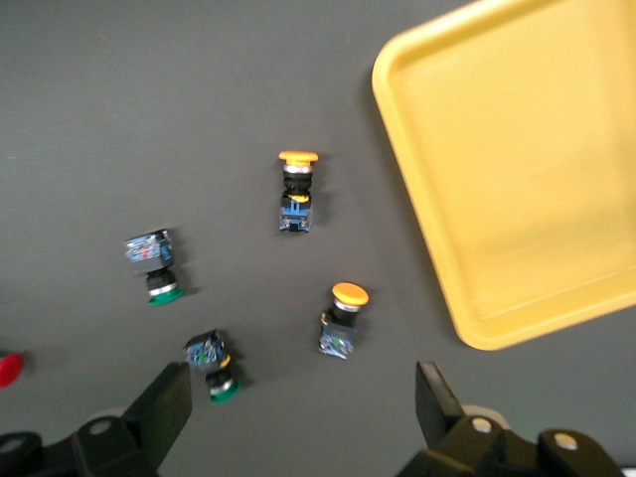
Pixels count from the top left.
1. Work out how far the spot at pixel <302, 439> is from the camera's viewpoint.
49.9 centimetres.
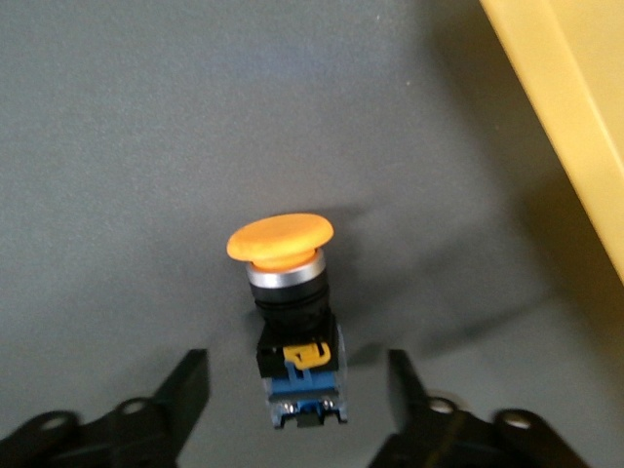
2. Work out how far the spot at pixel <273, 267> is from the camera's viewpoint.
13.4 centimetres.
